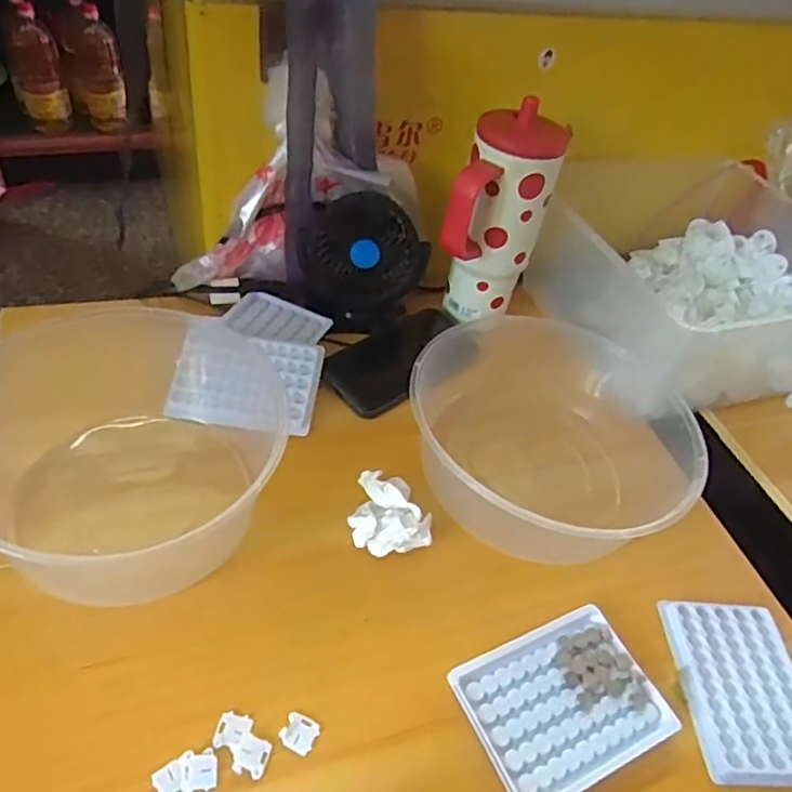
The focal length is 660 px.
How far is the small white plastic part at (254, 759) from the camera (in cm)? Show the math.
Edges: (252, 733), (236, 773)
Physical size ≈ 2.6 cm
Size in pixels = √((252 - 236)² + (773 - 733)²) = 43 px
Depth = focal length · physical size / size in pixels = 660 · 2.6 / 43 = 39.9 cm
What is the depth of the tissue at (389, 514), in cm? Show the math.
Edges: (379, 470), (379, 558)
Physical size ≈ 6.9 cm
Size in pixels = 558 - 470 = 88 px
Depth = focal length · physical size / size in pixels = 660 · 6.9 / 88 = 51.8 cm
